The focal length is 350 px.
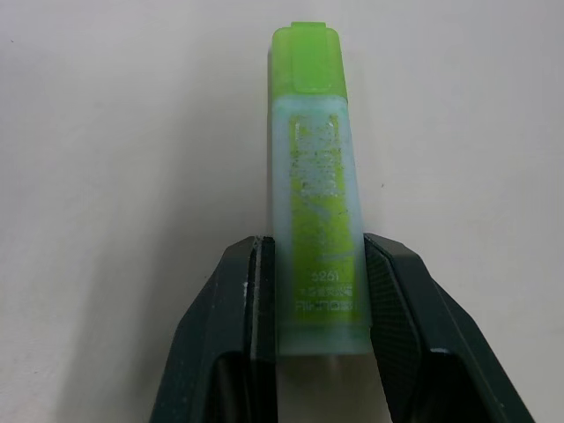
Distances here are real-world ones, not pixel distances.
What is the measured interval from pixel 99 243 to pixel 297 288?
0.06 m

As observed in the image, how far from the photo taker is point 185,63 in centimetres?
13.3

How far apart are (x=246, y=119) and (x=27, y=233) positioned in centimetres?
7.8

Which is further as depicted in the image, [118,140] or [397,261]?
[118,140]

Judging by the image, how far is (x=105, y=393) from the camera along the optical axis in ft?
0.28

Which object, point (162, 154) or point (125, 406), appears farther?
point (162, 154)

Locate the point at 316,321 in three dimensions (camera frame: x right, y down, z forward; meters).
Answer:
(0.009, 0.025, 0.079)

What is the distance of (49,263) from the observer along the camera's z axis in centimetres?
9.9

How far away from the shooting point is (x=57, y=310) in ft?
0.31

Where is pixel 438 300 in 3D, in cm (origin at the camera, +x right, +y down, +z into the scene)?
(3.0, 1.7, 6.4)

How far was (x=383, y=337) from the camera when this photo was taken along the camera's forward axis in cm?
7.2

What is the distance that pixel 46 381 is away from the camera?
0.09m

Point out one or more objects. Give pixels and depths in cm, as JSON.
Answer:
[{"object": "highlighter", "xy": [315, 189], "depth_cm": 9.0}]

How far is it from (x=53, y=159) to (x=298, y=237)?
0.09 m

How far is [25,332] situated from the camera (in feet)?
0.30

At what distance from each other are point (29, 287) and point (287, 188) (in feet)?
0.25

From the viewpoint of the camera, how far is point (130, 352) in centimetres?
9.1
